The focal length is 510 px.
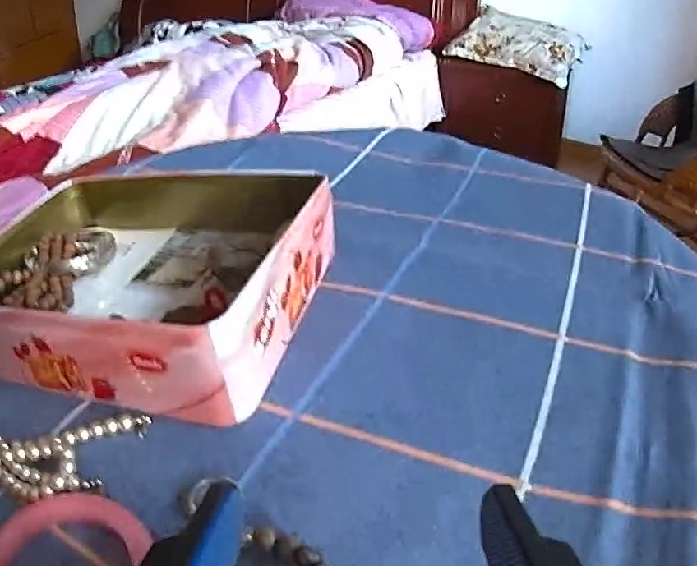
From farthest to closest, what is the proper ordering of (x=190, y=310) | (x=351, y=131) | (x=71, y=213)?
(x=351, y=131)
(x=71, y=213)
(x=190, y=310)

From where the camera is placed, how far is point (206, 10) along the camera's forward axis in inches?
91.38

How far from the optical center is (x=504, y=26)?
1810 millimetres

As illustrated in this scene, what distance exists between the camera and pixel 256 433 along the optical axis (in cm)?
18.5

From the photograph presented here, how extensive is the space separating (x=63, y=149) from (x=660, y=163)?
1247 millimetres

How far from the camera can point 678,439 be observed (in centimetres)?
16.2

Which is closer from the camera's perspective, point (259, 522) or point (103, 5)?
point (259, 522)

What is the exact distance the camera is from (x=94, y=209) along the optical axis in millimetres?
330

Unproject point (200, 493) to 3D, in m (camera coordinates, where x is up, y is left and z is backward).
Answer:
(-0.072, 0.053, -0.160)

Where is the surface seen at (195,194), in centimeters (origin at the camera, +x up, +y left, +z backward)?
(5.8, 9.6, -30.8)

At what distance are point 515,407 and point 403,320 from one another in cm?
7.1

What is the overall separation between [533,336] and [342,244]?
0.422ft

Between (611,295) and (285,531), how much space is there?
0.670ft

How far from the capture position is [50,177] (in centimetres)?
59.6

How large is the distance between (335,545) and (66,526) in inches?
3.95

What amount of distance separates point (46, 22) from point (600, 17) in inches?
128.02

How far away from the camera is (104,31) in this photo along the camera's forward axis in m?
2.632

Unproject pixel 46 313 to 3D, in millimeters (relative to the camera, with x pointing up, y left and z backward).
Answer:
(-8, 123, -180)

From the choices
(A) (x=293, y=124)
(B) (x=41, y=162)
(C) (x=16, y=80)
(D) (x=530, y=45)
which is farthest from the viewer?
(C) (x=16, y=80)

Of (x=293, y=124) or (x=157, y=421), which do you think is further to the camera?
(x=293, y=124)

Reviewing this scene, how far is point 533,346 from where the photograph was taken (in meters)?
0.218

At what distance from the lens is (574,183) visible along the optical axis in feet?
1.181

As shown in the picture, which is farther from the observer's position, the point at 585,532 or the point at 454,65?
the point at 454,65
